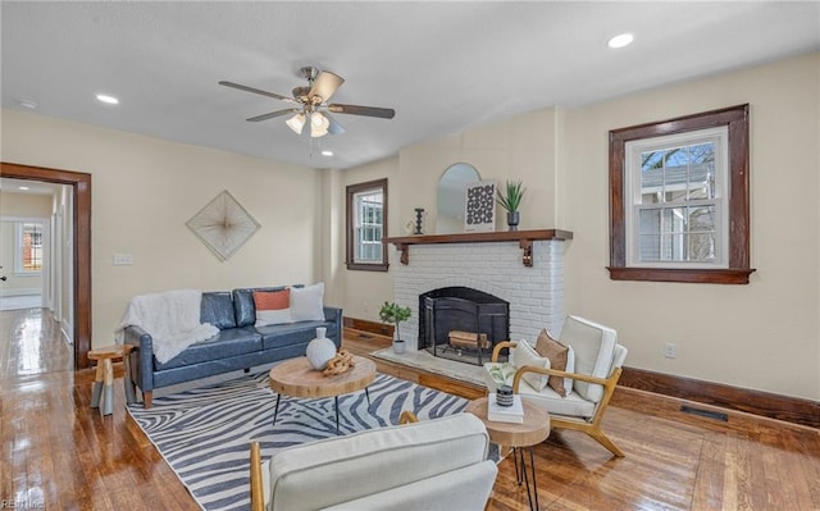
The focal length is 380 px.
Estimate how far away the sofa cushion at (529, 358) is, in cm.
259.4
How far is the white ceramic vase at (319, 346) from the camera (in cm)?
282.0
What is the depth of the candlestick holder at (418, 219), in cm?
494.5
